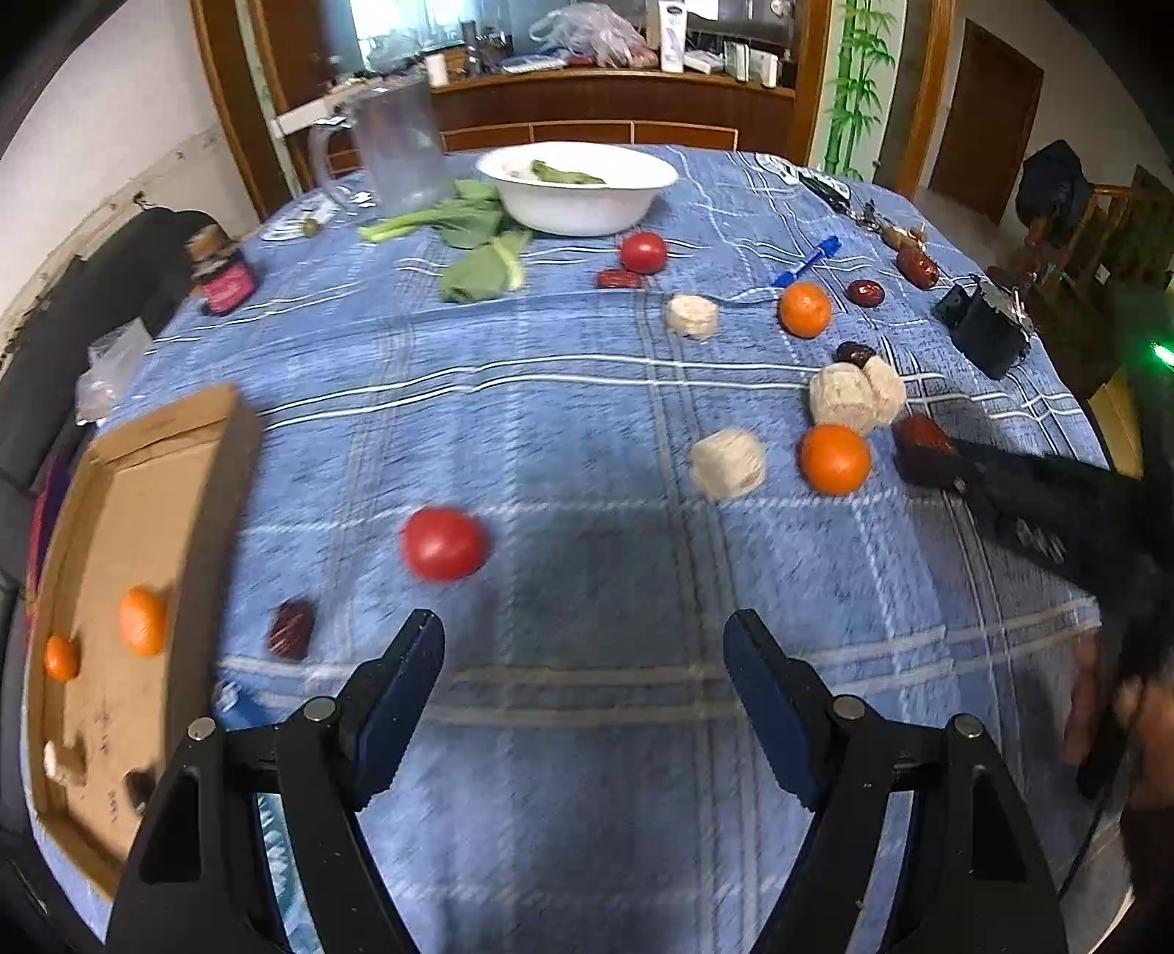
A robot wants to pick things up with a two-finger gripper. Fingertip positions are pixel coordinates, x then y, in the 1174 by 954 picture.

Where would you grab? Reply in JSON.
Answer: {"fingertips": [[267, 622], [329, 639]]}

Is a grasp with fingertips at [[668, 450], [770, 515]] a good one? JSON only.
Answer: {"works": true}

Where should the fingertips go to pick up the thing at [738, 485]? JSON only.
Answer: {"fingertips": [[668, 449], [781, 498]]}

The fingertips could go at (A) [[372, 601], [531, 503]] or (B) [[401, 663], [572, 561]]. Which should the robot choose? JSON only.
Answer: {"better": "A", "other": "misses"}

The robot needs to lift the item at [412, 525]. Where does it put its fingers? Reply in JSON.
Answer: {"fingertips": [[445, 502], [458, 608]]}

